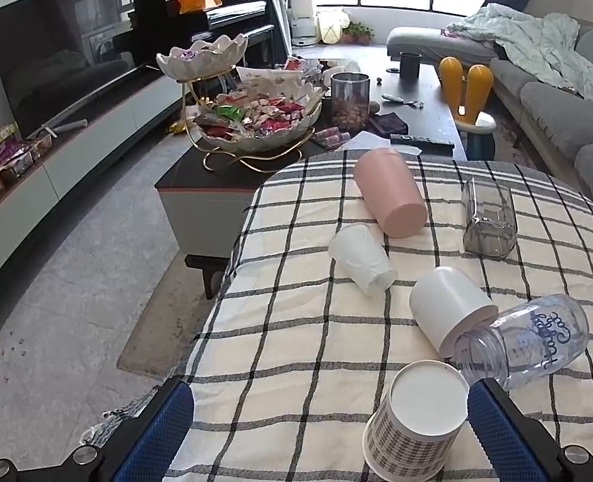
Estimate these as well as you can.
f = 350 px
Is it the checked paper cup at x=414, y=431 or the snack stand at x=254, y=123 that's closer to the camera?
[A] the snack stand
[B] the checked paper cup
[B]
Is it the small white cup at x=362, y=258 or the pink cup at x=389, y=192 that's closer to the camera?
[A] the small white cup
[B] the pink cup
[A]
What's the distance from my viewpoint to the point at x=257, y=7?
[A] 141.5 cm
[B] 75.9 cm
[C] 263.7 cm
[C]
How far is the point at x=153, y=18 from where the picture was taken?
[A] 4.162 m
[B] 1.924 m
[B]
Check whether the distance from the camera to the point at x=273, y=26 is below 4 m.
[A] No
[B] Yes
[B]
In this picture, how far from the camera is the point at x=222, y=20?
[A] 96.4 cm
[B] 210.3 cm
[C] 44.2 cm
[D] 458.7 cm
[B]
